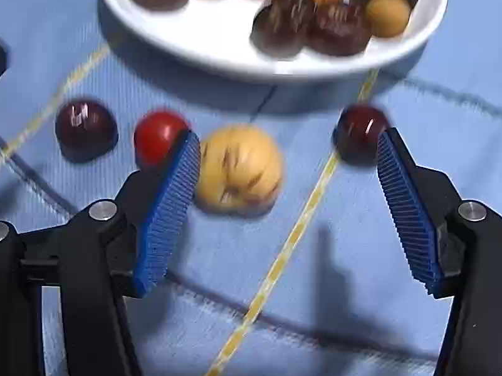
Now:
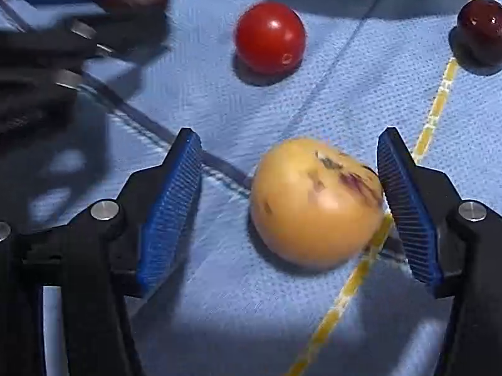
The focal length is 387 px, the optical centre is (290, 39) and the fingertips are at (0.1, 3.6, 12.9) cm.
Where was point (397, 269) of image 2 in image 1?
[268, 338]
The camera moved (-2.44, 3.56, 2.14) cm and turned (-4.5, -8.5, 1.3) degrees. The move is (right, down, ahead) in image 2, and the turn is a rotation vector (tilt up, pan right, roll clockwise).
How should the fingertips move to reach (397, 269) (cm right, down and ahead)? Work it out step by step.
Match in image 1: (268, 338)
Lens distortion: too large to triangulate
Depth ≈ 11.2 cm
Right of the camera ≈ 3.7 cm
Down from the camera ≈ 7.9 cm
Offset = (right, down, depth) - fingertips = (3.7, 7.9, 11.2) - (0.1, 3.6, 12.9) = (3.6, 4.3, -1.7) cm
Between the fingers? no
